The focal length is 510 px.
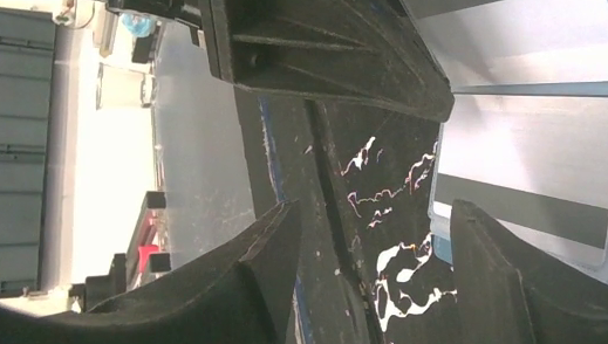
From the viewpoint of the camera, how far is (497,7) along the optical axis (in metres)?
0.168

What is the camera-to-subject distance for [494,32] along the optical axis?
175 millimetres

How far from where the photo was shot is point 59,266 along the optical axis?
2.222 m

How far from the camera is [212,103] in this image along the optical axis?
62.8 centimetres

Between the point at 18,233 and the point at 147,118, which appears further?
the point at 18,233

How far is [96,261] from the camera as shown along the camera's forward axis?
7.459ft

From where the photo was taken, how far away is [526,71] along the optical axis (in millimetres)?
173

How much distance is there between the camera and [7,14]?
9.051ft

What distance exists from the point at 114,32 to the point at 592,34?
4.802 feet

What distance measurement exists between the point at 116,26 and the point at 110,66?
0.516 metres

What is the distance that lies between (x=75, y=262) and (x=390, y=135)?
7.300 feet

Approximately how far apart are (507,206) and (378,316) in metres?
0.127

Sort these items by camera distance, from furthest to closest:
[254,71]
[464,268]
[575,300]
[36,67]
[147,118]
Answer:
[36,67], [147,118], [254,71], [464,268], [575,300]

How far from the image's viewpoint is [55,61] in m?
2.720

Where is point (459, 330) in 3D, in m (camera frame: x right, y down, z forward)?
(0.071, 0.072, 0.225)

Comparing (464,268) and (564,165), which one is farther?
(564,165)

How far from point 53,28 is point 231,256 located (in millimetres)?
3103

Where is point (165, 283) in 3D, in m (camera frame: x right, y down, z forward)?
(-0.022, 0.018, 0.090)

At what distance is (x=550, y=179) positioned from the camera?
0.168m

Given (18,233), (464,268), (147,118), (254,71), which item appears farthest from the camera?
(18,233)

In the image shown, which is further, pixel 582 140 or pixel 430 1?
pixel 430 1

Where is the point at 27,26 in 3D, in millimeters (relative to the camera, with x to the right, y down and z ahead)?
(-1386, -746, 2764)

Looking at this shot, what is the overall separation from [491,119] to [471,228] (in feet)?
0.321
